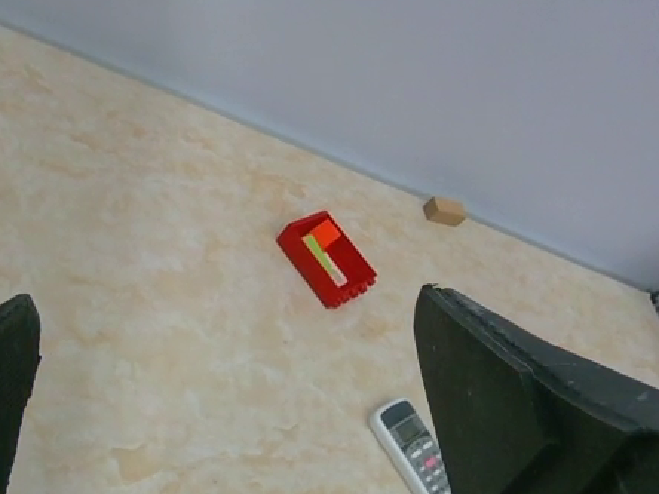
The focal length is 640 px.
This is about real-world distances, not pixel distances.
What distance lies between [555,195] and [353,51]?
0.38 meters

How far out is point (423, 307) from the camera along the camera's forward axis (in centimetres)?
15.6

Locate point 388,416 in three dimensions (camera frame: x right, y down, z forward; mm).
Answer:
(54, 164, 644)

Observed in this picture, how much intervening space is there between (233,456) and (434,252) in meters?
0.42

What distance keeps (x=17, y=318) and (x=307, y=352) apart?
0.55 m

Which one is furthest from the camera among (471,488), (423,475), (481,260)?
(481,260)

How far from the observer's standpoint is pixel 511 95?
837mm

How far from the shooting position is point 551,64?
0.81 metres

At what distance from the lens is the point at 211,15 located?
0.73m

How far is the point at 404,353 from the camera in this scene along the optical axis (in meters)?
0.73

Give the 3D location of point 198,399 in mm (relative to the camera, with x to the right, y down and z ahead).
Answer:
(-116, 133, 556)

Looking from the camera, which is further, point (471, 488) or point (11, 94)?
point (11, 94)

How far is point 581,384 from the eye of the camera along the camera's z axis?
0.10 meters

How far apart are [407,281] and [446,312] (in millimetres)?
666

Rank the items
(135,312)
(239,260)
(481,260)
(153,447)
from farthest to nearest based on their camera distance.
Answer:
(481,260), (239,260), (135,312), (153,447)

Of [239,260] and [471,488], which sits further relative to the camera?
[239,260]

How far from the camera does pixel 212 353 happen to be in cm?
59.1

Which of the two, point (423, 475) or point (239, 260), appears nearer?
point (423, 475)

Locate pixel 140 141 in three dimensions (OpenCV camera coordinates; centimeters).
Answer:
(-21.5, -12.0, 70.2)

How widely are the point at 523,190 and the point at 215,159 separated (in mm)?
458

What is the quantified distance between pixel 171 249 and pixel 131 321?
0.10m

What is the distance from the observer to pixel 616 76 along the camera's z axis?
82.4 cm

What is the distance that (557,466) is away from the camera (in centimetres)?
9.6
